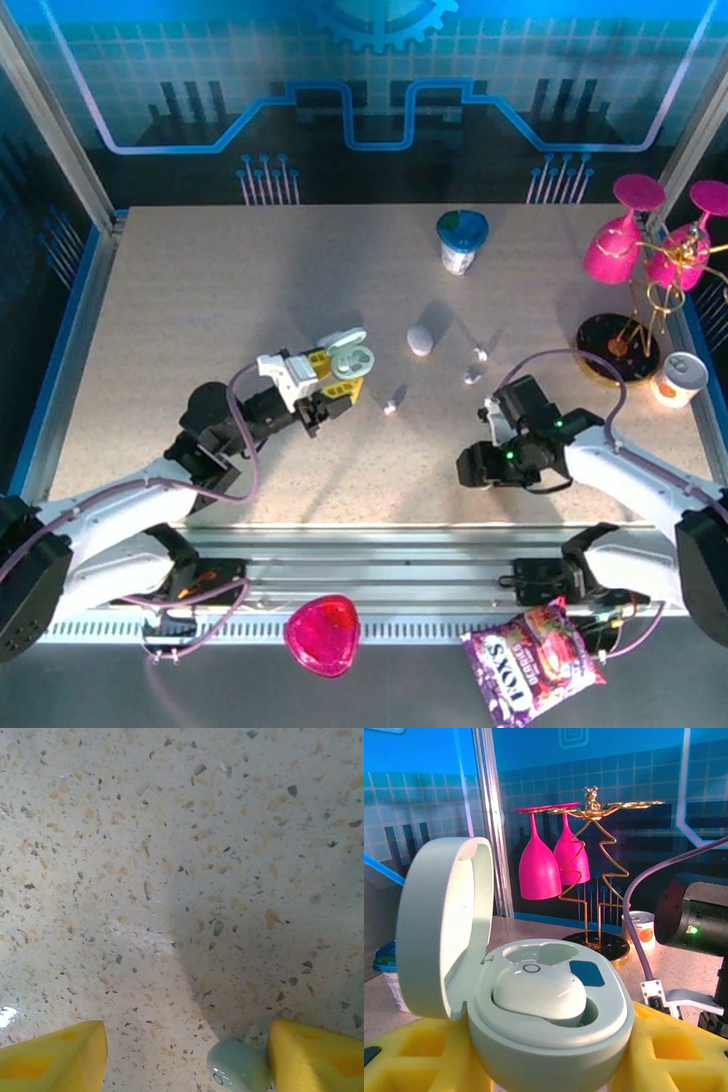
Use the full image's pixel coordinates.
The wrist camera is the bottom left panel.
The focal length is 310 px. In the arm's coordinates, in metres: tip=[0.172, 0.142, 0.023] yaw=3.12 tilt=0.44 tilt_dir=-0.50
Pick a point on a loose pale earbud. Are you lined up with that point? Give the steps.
Loose pale earbud: pixel (239, 1070)
Going straight down, the gripper lands at: (204, 1010)
Error right in the image ≈ 0.015 m
Error up in the image ≈ -0.013 m
Image right, in the arm's axes = (cos(yaw), sin(yaw)) = (cos(3.12), sin(3.12)) = (-1.000, 0.022)
Image up, in the arm's axes = (-sin(yaw), cos(yaw)) = (-0.022, -1.000)
Move = error right × image right + error up × image up = 0.015 × (-1.000, 0.022) + (-0.013) × (-0.022, -1.000) = (-0.015, 0.013) m
Goal = tip + move = (0.172, 0.142) + (-0.015, 0.013) = (0.157, 0.155) m
Length of the move = √((-0.015)² + 0.013²) = 0.01985 m
Lined up (within 0.02 m)? 0.01985 < 0.02, so yes
